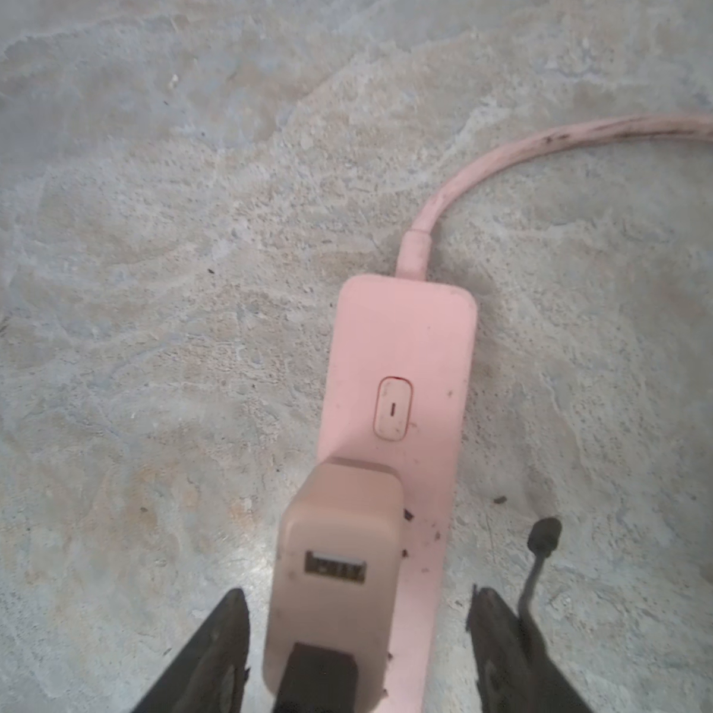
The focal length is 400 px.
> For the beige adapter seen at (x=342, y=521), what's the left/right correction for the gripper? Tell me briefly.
Close to 0.004 m to the left.
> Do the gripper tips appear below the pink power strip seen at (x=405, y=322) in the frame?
Yes.
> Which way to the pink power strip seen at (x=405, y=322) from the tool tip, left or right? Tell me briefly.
The answer is right.
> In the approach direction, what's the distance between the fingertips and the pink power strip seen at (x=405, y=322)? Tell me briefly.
About 0.054 m.
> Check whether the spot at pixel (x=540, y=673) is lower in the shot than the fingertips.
Yes.
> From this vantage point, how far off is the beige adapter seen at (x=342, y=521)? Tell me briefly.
I'd say 0.080 m.
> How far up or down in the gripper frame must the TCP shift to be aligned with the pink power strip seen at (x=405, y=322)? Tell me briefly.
0.047 m up in the tool frame.
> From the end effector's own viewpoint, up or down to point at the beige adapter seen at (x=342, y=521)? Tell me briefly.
In the picture, up.
